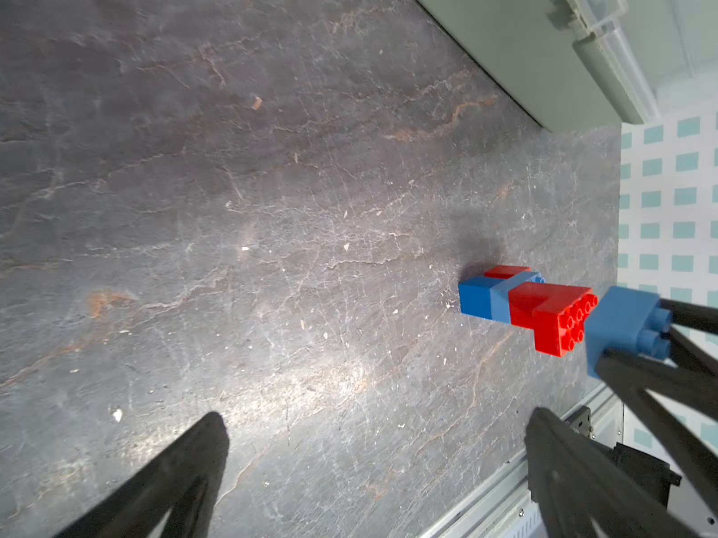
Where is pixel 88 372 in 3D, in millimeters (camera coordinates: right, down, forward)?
(-137, 49, 161)

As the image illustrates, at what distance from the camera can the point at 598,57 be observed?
246 mm

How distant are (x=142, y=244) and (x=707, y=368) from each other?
0.937 feet

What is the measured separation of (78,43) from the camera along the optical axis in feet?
0.494

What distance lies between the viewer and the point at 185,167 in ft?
0.584

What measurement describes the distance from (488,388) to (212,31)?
40.6cm

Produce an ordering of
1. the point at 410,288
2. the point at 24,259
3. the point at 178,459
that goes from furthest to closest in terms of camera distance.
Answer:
the point at 410,288 → the point at 24,259 → the point at 178,459

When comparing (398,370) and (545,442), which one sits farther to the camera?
(398,370)

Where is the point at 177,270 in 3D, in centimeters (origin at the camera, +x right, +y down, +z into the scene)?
(-10.4, 0.0, 17.9)

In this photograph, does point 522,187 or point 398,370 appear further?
point 522,187

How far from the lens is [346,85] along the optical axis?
0.231m

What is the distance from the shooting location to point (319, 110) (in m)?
0.221

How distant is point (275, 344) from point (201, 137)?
0.131 metres

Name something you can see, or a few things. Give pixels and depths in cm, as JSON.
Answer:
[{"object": "blue brick", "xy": [623, 326], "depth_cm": 13.0}]

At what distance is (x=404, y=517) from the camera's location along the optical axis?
0.293 m

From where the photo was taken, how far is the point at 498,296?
28.3cm

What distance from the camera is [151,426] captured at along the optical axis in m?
0.178

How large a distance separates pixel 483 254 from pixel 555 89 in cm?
17.9
